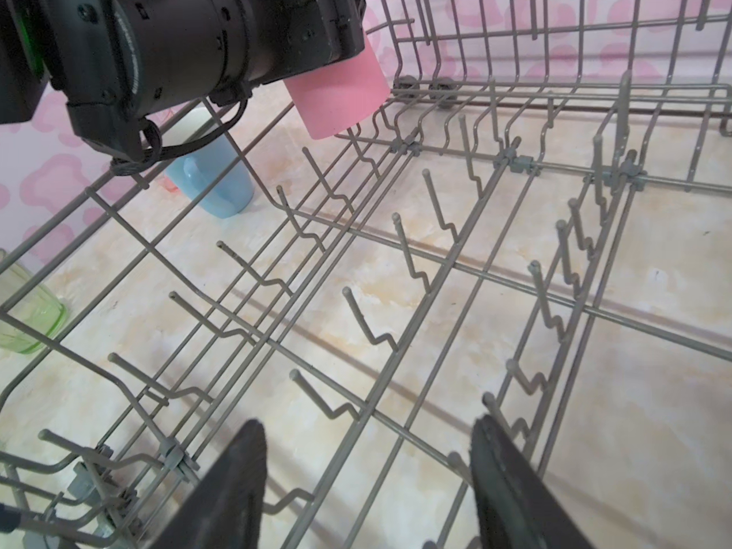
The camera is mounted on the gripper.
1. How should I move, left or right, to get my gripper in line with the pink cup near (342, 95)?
left
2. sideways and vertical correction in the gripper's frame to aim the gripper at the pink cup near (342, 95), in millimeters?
left 13 and up 35
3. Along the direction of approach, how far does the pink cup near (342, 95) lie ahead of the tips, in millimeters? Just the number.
239
